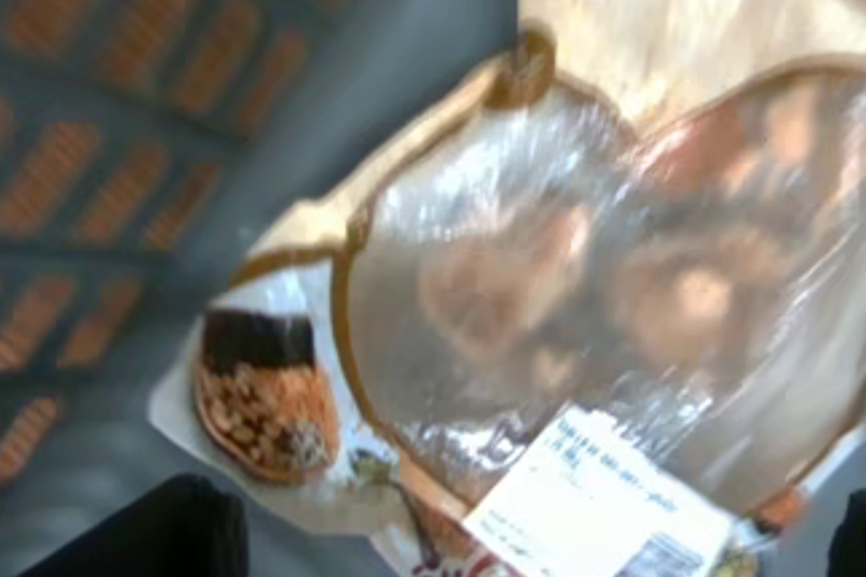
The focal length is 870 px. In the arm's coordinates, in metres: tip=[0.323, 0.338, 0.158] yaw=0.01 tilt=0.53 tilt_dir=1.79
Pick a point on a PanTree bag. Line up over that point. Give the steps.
PanTree bag: pixel (524, 369)
Spot straight below the gripper: (580, 400)
Error right in the picture: about -0.013 m
Error up in the picture: about 0.006 m
Picture right, in the arm's axes = (cos(yaw), sin(yaw)) = (cos(0.01), sin(0.01)) = (1.000, 0.010)
Picture up, in the arm's axes = (-sin(yaw), cos(yaw)) = (-0.010, 1.000)
Move = error right * picture right + error up * picture up = -0.013 * (1.000, 0.010) + 0.006 * (-0.010, 1.000) = (-0.013, 0.006) m
New position = tip + move = (0.323, 0.338) + (-0.013, 0.006) = (0.310, 0.344) m
Length of the move = sqrt((-0.013)^2 + 0.006^2) = 0.014 m
Lined up already (within 0.02 m)? 0.014 < 0.02, so yes
